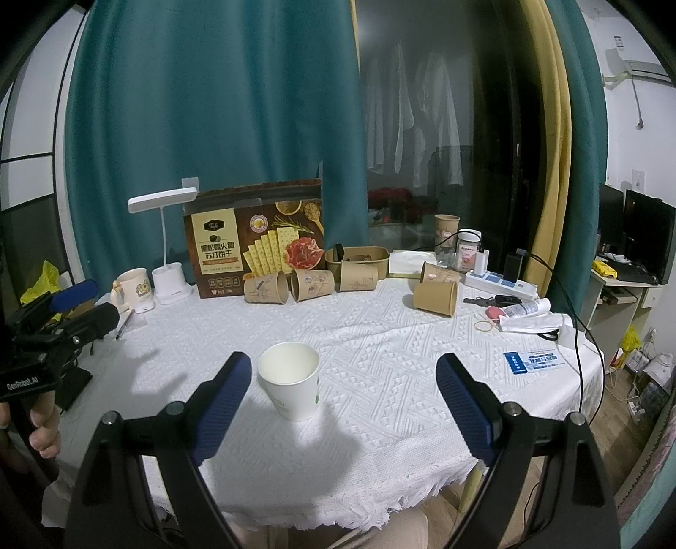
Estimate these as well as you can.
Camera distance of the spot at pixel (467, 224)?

1.261 m

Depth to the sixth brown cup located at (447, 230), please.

0.692 m

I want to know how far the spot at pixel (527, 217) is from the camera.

0.922 m

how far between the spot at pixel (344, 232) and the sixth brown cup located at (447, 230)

0.295 m

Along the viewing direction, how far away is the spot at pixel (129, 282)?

0.512 m

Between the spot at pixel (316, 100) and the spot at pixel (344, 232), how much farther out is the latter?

0.180 m

